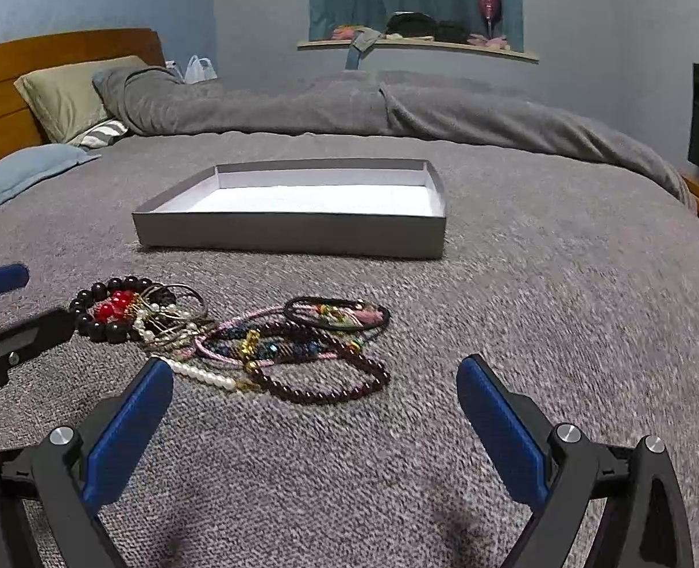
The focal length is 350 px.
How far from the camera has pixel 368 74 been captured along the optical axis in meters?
1.196

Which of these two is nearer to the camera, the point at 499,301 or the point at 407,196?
the point at 499,301

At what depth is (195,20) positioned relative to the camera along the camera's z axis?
1.746 metres

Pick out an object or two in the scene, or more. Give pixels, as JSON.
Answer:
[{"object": "dark red bead bracelet", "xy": [321, 381]}]

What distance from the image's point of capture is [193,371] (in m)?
0.162

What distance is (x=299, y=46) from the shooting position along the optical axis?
199.4 cm

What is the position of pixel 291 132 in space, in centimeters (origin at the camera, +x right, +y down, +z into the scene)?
(-14.0, -37.8, 82.2)

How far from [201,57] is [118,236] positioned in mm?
2302

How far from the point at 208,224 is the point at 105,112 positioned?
47.61 inches

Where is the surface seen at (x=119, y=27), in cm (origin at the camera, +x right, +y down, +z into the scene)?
(-118.0, -135.5, 119.5)

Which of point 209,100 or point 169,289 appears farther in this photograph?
point 209,100

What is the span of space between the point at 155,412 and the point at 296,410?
7.6cm

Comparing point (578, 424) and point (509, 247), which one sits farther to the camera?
point (509, 247)

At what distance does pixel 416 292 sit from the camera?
0.776 feet

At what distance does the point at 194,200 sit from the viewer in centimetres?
41.2

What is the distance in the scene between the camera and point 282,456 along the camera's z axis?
0.140m

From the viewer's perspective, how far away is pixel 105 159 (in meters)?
0.756

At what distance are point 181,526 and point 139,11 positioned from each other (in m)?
2.277
